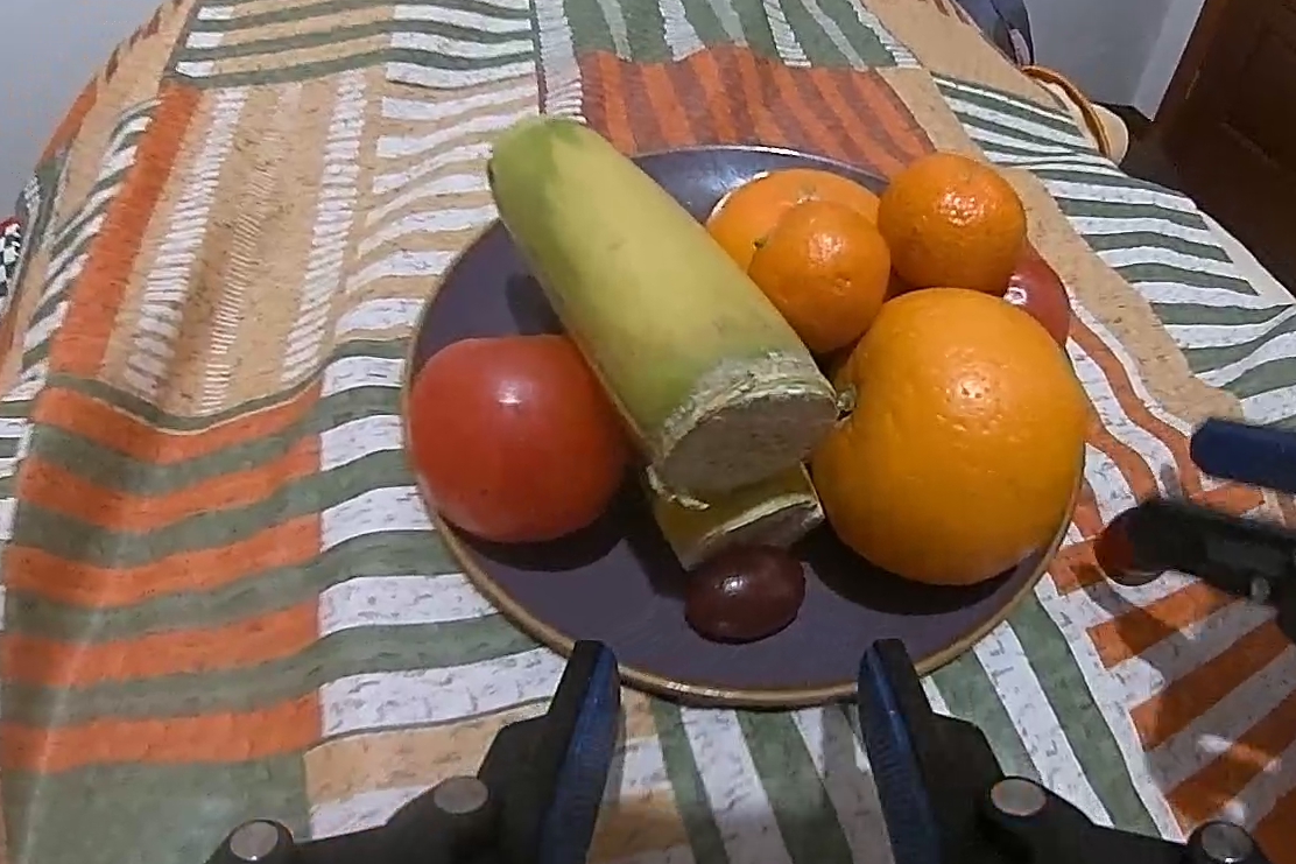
the purple plate near (608, 581) camera range (cm) ... 16.4
camera proximity the cut yellow-green gourd near (725, 397) vs the striped patchwork cloth near (155, 597) ... cut yellow-green gourd
the cut yellow-green gourd near (725, 397) breadth (cm) ... 3.4
depth of the tomato near (518, 438) (cm) ... 13.8
